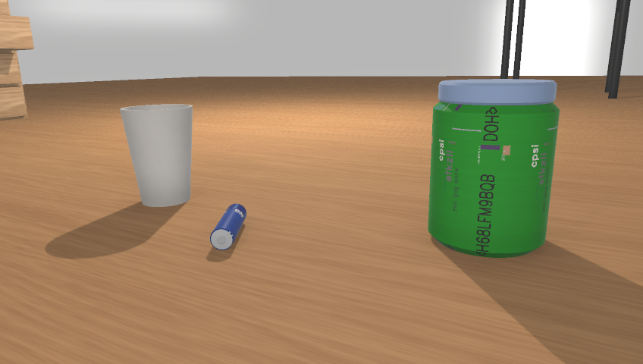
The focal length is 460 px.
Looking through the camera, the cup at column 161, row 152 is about 45 cm away.
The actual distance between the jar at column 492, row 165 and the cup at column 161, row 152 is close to 31 cm.
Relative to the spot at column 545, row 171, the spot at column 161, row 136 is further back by 12 cm.
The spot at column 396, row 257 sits 34 cm from the camera.
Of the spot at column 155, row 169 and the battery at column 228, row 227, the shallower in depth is the battery at column 228, row 227.
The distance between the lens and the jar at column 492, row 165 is 32 cm.
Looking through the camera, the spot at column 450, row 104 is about 33 cm away.
